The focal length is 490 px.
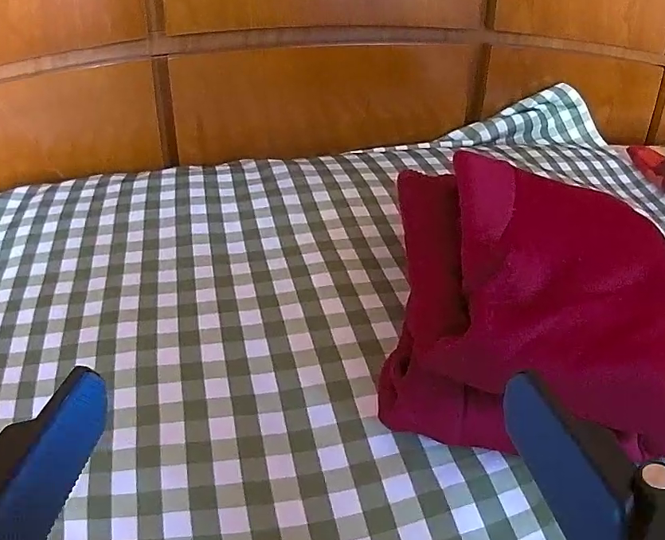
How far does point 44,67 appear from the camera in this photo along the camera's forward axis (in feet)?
1.398

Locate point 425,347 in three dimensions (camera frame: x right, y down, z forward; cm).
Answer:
(5.0, 4.2, 25.9)

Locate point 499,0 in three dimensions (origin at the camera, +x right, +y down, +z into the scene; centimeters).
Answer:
(20.7, -32.1, 50.9)

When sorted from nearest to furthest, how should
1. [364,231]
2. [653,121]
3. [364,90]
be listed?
[364,231] → [364,90] → [653,121]

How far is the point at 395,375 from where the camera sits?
289 mm

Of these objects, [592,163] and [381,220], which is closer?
[381,220]

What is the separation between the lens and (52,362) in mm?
308

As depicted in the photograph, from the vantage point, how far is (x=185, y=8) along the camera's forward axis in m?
0.436

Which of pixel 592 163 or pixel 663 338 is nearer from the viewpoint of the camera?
pixel 663 338

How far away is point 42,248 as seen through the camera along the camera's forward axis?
405 mm

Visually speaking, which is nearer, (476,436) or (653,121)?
(476,436)

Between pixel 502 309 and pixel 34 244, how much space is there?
1.333 feet

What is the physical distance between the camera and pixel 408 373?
270 millimetres

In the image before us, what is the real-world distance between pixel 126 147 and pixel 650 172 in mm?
659

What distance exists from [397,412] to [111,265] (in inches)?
10.51

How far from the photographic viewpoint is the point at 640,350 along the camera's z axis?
0.753 feet

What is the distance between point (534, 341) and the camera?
9.22 inches

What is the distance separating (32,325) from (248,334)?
17.4 cm

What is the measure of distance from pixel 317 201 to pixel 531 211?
0.747 ft

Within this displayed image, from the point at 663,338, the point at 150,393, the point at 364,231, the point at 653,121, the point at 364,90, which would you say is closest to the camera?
the point at 663,338

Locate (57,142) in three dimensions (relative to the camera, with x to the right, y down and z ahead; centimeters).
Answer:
(-30.7, -13.9, 47.8)

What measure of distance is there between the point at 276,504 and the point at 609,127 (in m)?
0.722

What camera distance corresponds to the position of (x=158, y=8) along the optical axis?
0.428m
